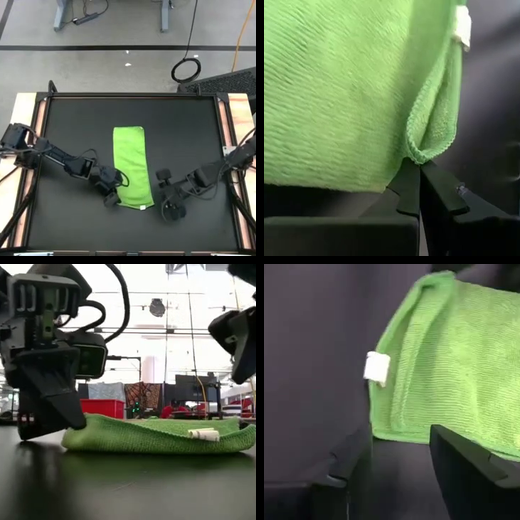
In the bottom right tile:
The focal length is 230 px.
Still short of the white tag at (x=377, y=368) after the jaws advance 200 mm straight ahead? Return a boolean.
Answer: false
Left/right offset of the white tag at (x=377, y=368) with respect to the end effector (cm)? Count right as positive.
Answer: -1.3
